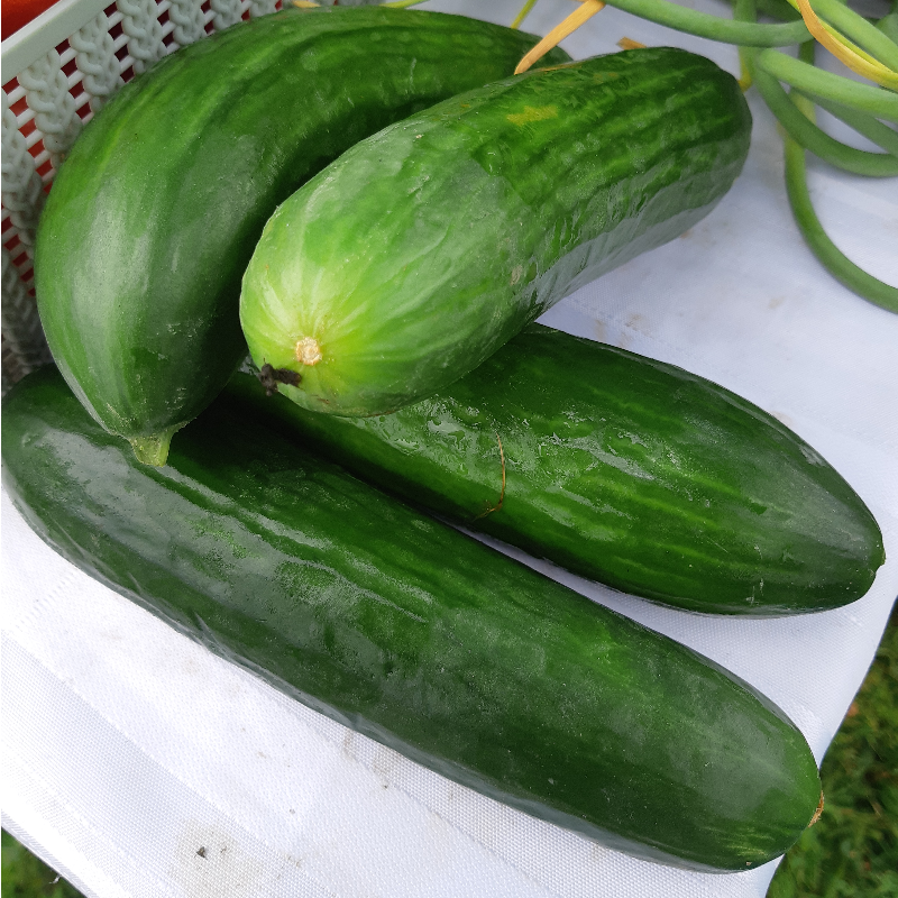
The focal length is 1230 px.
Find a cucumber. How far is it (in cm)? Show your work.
Pixel: (617, 477)
Opposite edges: (236, 378), (882, 549)
Apparent size = sqrt((882 - 236)^2 + (549 - 378)^2) = 668 px
Actual size ≈ 19.5 cm
Distance from the camera = focal length * actual size / apparent size = 1230 * 19.5 / 668 = 35.9 cm
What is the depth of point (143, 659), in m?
0.40
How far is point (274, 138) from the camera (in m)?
0.34
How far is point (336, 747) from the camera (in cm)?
38.8
